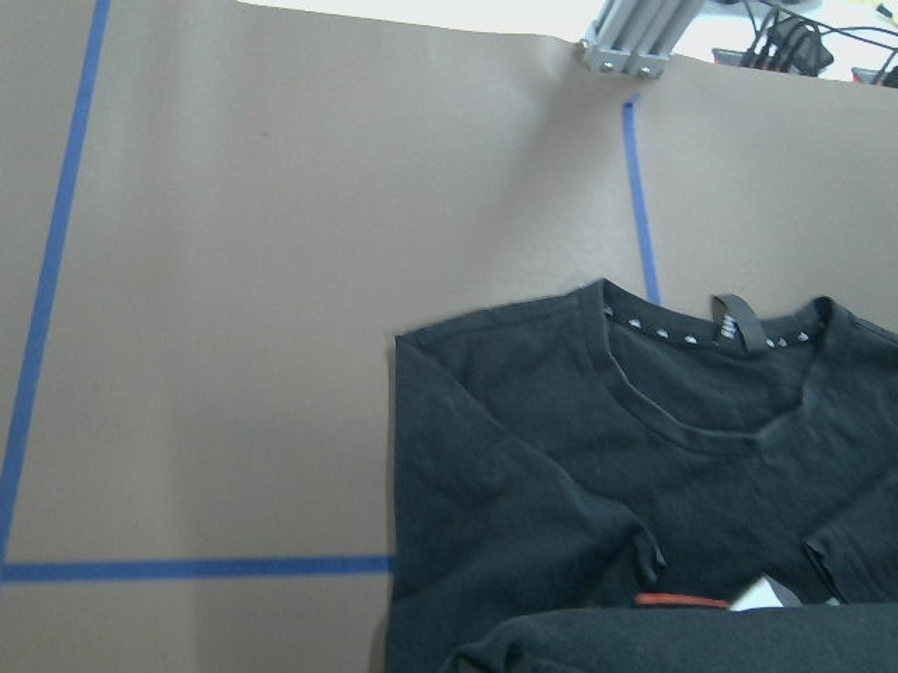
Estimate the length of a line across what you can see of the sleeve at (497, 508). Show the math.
Real size ≈ 14.6 cm
Edges: (394, 505), (631, 513)
Size in pixels = sqrt((631 - 394)^2 + (513 - 505)^2) = 237 px
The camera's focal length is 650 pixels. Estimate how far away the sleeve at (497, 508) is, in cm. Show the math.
Distance from the camera = focal length * real size / size in pixels = 650 * 14.6 / 237 = 40.0 cm
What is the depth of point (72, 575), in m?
0.34
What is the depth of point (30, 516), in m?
0.35
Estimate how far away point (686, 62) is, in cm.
55.4
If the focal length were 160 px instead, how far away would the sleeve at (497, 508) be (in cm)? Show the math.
Distance from the camera = focal length * real size / size in pixels = 160 * 14.6 / 237 = 9.9 cm
